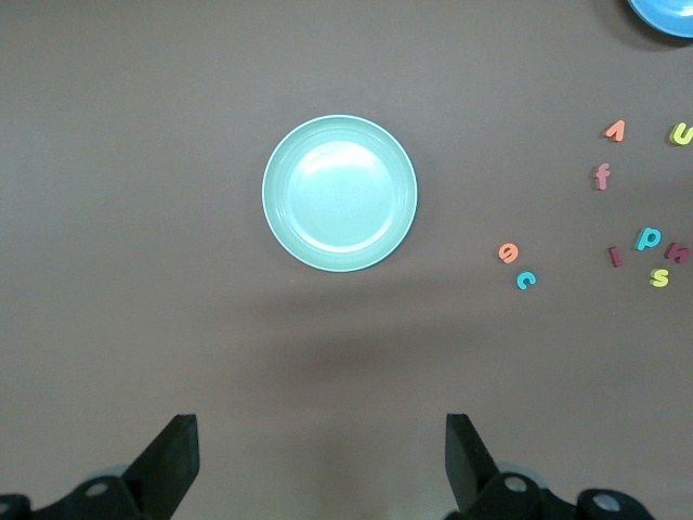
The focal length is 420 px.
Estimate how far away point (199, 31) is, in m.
0.53
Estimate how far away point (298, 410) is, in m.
0.61
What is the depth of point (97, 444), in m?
0.63
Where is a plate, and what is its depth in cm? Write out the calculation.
Location: (340, 179)
Opposite edges: (339, 115), (339, 271)
Span in pixels = 271 - 115 = 156 px
Real span: about 19.7 cm
Distance = focal length * real span / span in pixels = 420 * 19.7 / 156 = 53.0 cm
